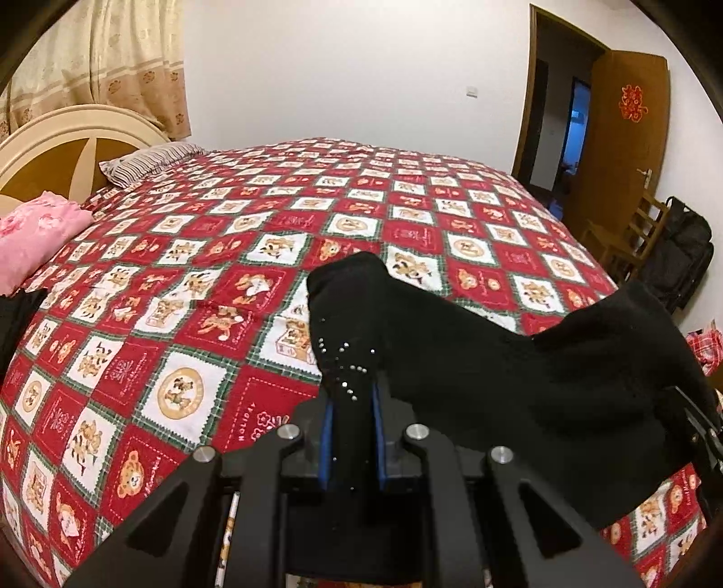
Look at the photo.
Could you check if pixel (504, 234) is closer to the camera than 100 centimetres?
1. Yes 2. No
1. Yes
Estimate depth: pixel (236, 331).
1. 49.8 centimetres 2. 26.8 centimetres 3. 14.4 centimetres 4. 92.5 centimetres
2. 26.8 centimetres
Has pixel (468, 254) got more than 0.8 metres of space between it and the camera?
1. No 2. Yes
1. No
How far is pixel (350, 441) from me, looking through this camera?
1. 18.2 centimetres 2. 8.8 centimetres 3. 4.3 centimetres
2. 8.8 centimetres
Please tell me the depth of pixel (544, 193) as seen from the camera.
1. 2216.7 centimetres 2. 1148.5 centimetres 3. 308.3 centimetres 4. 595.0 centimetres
3. 308.3 centimetres
